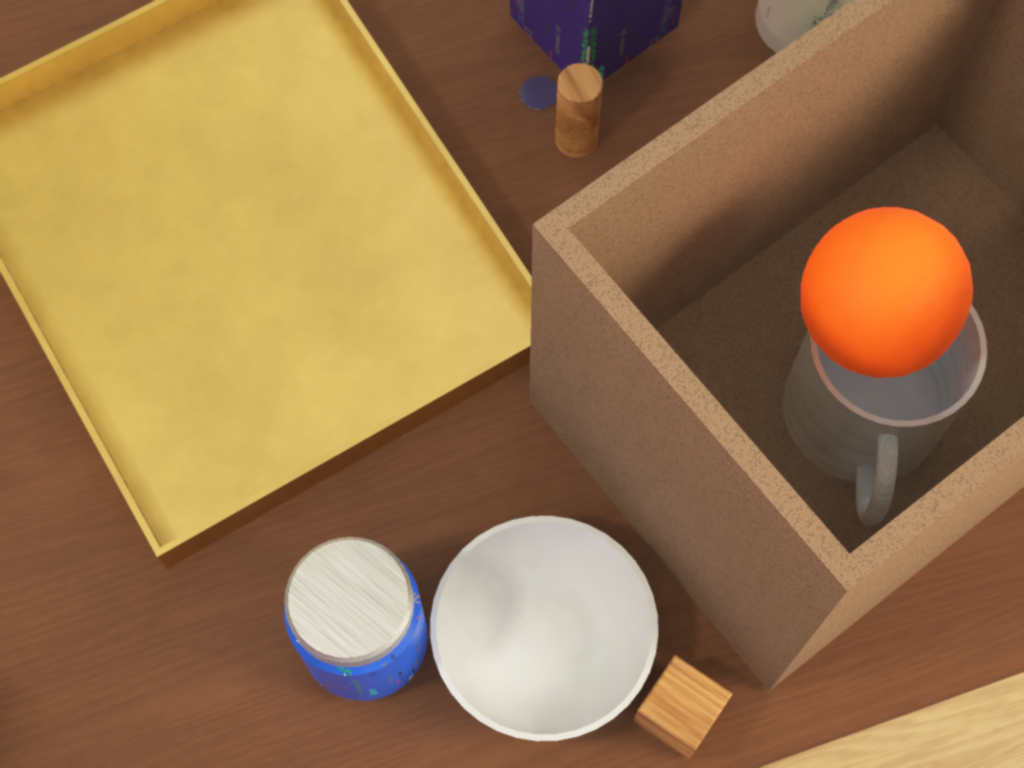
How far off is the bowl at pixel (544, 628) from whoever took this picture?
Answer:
around 873 mm
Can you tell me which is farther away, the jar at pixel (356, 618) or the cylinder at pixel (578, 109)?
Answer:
the cylinder
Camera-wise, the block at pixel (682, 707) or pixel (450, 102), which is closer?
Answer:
the block at pixel (682, 707)
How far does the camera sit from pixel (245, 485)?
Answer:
around 902 mm
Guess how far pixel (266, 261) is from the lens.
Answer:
around 947 mm
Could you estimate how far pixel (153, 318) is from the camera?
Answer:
around 936 mm
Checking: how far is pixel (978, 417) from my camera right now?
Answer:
around 914 mm
